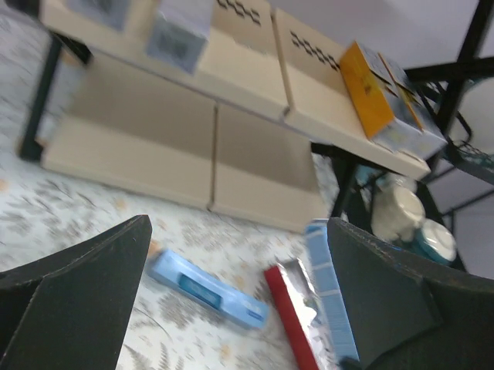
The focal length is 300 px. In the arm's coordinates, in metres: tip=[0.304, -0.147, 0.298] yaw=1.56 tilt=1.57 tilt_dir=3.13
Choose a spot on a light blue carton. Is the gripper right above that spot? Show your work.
Light blue carton: pixel (172, 270)
Where the gripper would land: (119, 339)
Gap right in the image ~ 0.036 m
Gap up in the image ~ 0.073 m
Image right, in the arm's axes = (cos(yaw), sin(yaw)) = (cos(1.56), sin(1.56)) = (0.011, 1.000)
Image up, in the arm's axes = (-sin(yaw), cos(yaw)) = (-1.000, 0.011)
Move = gap right * image right + gap up * image up = 0.036 * (0.011, 1.000) + 0.073 * (-1.000, 0.011) = (-0.073, 0.037) m
Goal = tip + move = (0.304, -0.147) + (-0.073, 0.037) = (0.231, -0.110) m
Length of the move = sqrt((-0.073)**2 + 0.037**2) = 0.082 m
Lined up (within 0.02 m)? 0.082 >= 0.02, so no
